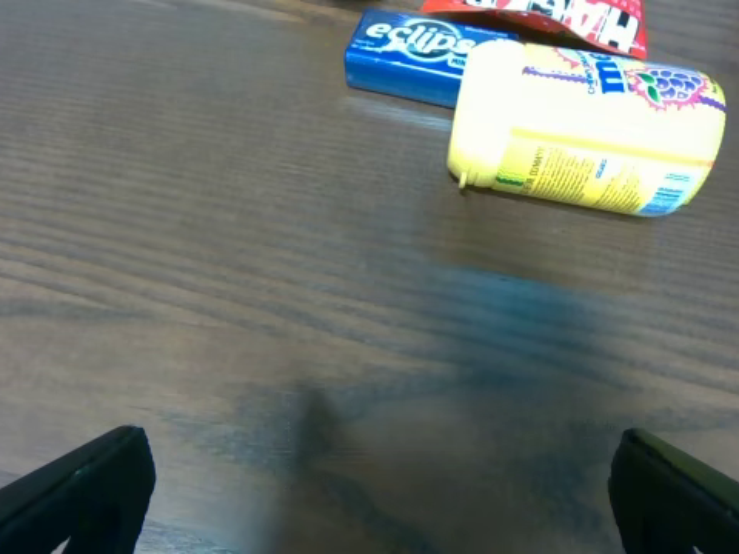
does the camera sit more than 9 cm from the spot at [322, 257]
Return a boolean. true
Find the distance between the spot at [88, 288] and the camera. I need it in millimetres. 200 mm
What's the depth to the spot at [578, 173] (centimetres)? 18.3 cm
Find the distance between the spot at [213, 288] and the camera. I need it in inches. 7.8 in
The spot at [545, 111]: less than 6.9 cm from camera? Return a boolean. false
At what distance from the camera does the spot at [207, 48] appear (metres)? 0.264 m
